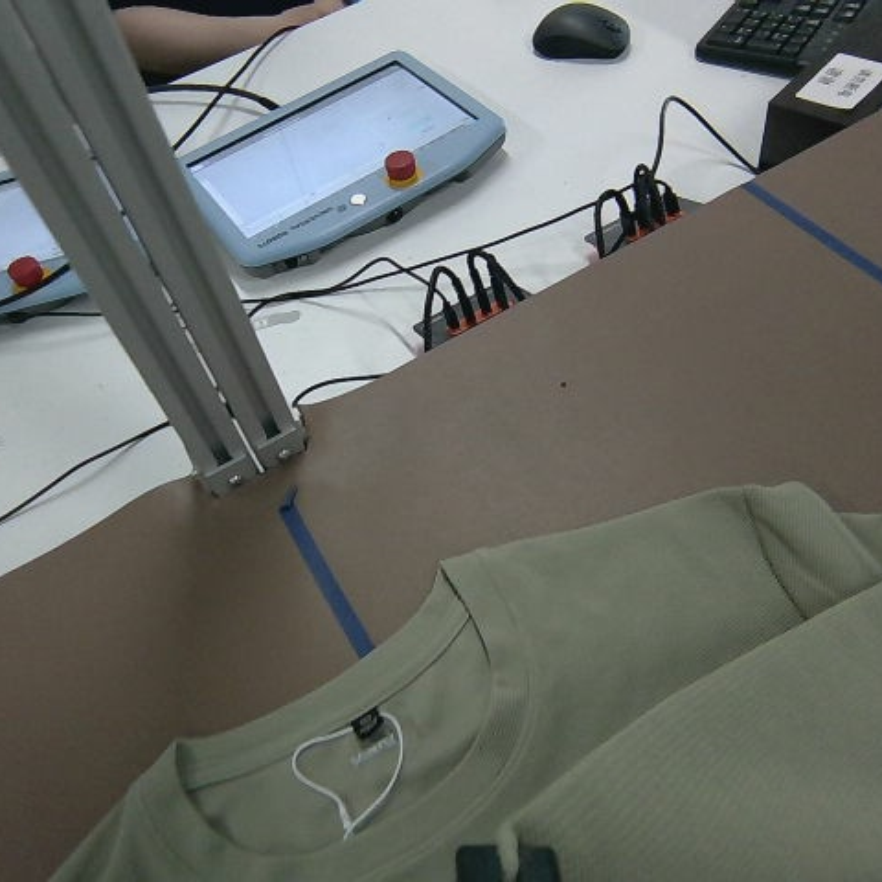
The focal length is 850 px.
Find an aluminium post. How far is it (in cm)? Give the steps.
Location: (122, 241)
Edges: (62, 252), (184, 177)
Apparent size = sqrt((184 - 62)^2 + (252 - 177)^2) = 143 px
Physical size: about 6.2 cm
Distance = focal length * physical size / apparent size = 850 * 6.2 / 143 = 36.9 cm
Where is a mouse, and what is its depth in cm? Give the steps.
Location: (579, 28)
Edges: (535, 31), (629, 31)
Apparent size = 629 - 535 = 94 px
Physical size: about 10.3 cm
Distance = focal length * physical size / apparent size = 850 * 10.3 / 94 = 93.1 cm
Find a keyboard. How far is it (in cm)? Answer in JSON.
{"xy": [800, 28], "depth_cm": 87.8}
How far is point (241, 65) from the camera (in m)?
1.045
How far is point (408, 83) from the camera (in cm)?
91.1
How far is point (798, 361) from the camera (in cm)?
51.2
